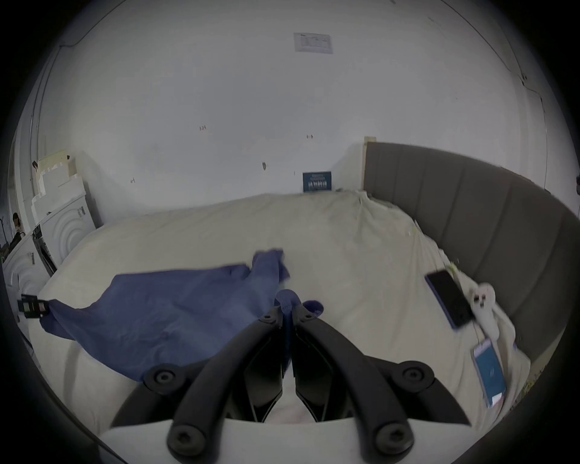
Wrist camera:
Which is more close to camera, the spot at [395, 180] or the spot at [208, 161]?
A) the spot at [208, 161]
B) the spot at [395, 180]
B) the spot at [395, 180]
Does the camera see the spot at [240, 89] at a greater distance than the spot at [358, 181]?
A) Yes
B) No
B) No
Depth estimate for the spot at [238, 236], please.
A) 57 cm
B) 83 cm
A) 57 cm
